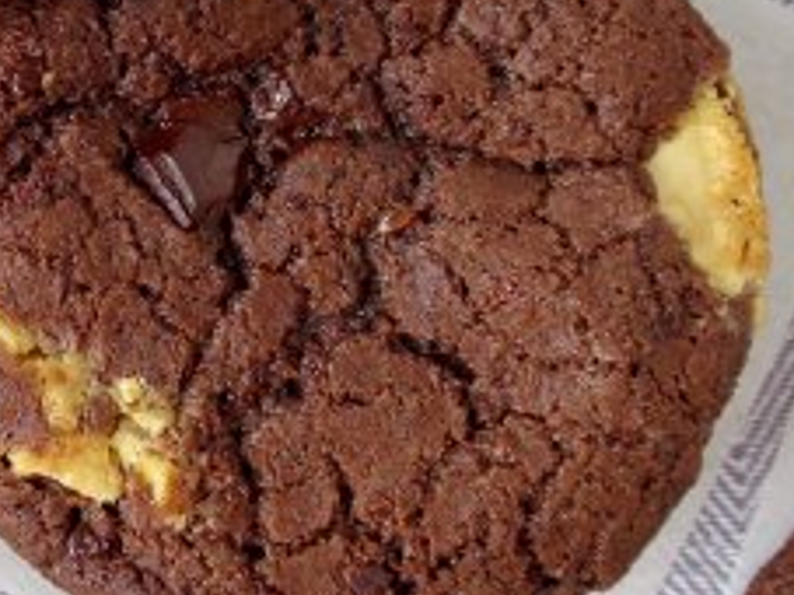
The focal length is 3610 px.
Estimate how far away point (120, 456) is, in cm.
32.7
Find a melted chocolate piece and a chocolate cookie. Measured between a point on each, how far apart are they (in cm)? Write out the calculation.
Melted chocolate piece: pixel (194, 159), depth ~ 32.6 cm
Chocolate cookie: pixel (316, 243), depth ~ 32.6 cm
Gap across the image ~ 1.3 cm
Depth gap = 32.6 - 32.6 = 0.0 cm
Total distance = sqrt(gap across the image**2 + depth gap**2) = sqrt(1.3**2 + 0.0**2) = 1.3 cm
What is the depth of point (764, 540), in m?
0.356
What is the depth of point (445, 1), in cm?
32.9
